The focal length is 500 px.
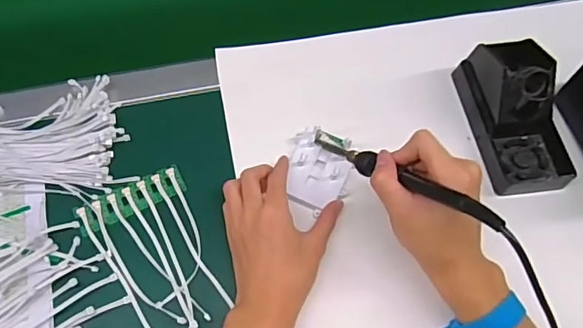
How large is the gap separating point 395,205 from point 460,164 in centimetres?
5.8

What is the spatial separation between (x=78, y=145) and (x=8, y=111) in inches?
4.10

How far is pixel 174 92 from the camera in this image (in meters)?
0.54

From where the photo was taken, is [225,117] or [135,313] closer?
[135,313]

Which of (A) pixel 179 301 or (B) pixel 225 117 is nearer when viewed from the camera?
(A) pixel 179 301

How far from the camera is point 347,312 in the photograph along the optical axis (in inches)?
17.86

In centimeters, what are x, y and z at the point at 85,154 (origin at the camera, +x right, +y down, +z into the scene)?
(-21.2, -1.0, 48.7)

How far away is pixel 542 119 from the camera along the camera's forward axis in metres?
0.54

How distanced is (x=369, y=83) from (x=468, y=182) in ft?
0.76

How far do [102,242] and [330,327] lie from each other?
0.23m

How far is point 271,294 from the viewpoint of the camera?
16.27 inches

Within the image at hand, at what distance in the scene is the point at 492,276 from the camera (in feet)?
1.38

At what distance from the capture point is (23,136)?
1.623 ft

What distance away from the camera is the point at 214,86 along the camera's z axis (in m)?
0.55

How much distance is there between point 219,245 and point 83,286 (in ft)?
0.43

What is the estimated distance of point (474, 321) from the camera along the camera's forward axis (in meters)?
0.42

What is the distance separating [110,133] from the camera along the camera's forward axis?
50.0cm

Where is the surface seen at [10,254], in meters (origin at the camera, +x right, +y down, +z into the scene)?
(-0.267, 0.086, 0.441)

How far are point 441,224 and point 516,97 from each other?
18.2 cm

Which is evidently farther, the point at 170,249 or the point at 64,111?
the point at 64,111

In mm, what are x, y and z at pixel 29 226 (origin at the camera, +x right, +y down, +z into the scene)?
(-259, 61, 460)
